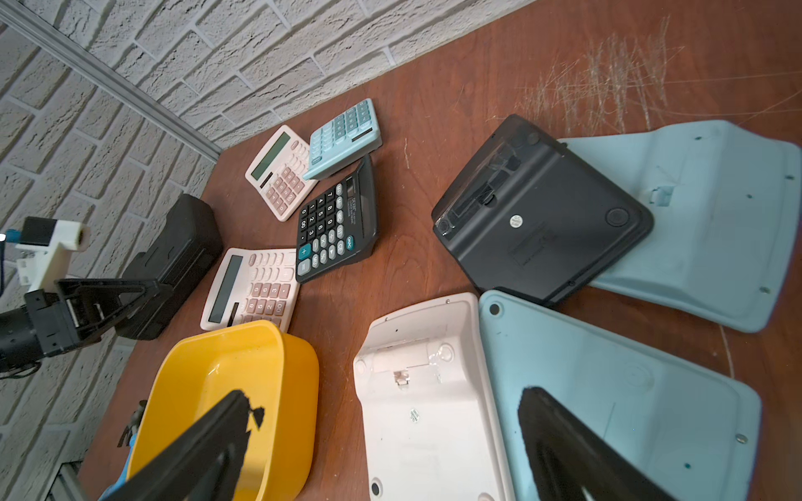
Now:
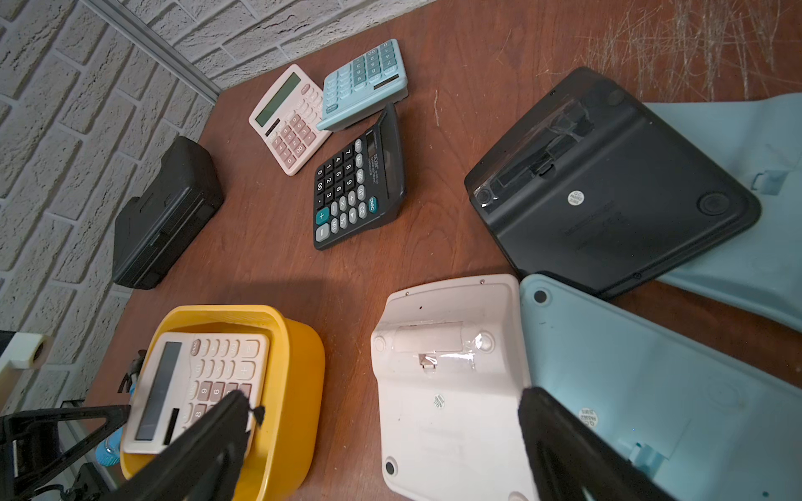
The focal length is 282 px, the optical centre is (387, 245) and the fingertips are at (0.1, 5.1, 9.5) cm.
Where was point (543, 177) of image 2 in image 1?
[488, 206]
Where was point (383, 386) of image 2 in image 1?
[366, 408]
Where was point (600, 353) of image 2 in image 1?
[545, 353]
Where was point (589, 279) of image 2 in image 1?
[535, 290]
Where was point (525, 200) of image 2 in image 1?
[477, 227]
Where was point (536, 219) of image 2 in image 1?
[487, 242]
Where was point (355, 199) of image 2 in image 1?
[334, 237]
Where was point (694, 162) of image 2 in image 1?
[597, 184]
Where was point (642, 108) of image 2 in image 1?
[555, 145]
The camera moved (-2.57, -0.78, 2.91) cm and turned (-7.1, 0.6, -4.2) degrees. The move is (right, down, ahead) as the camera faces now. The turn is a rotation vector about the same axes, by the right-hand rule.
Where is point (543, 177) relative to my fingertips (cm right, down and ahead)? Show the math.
Match in image 1: (488, 206)
Lens distortion: small
Without the rotation = (488, 206) rotated by (7.1, -0.6, 4.2) degrees = (491, 177)
Disparity in x = 491 − 543 = -52 px
Pixels from centre = 491 − 387 = 104 px
Depth = (focal length × move right − pixels from centre × move ahead) / disparity = (282 × (-2.57) − 104 × 2.91) / (-52) = (-724.74 − 302.64) / (-52) = -1027.38 / (-52) = 19.8 cm
Right of the camera ≈ 11.0 cm
Down from the camera ≈ -4.5 cm
From the fingertips = (right, down, depth) − fingertips = (11.0, -4.5, 19.8) − (0.1, 5.1, 9.5) = (10.9, -9.6, 10.3) cm
Between the fingers? no
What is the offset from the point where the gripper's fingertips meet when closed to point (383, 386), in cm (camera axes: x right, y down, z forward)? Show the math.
Match in image 1: (366, 408)
Lens distortion: small
Without the rotation = (366, 408) rotated by (7.1, -0.6, 4.2) degrees = (354, 363)
Disparity in x = 354 − 383 = -29 px
Pixels from centre = 354 − 387 = -33 px
Depth = (focal length × move right − pixels from centre × move ahead) / disparity = (282 × (-2.57) − (-33) × 2.91) / (-29) = (-724.74 − (-96.03)) / (-29) = -628.71 / (-29) = 21.7 cm
Right of the camera ≈ -0.3 cm
Down from the camera ≈ 10.1 cm
From the fingertips = (right, down, depth) − fingertips = (-0.3, 10.1, 21.7) − (0.1, 5.1, 9.5) = (-0.4, 5.0, 12.2) cm
Between the fingers? no
